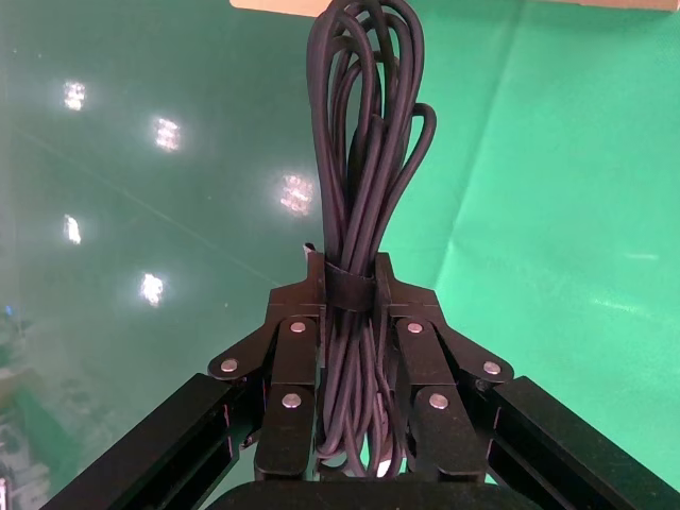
Question: Estimate, in the real 3D scene, the distance from pixel x=548, y=238 to pixel x=20, y=108.
Answer: 82.5cm

Question: By what amount is pixel x=20, y=108 deeper than pixel x=548, y=238?
Answer: 38.7cm

Question: Which one's further back, pixel x=633, y=70 or pixel x=141, y=81?
Answer: Pixel x=141, y=81

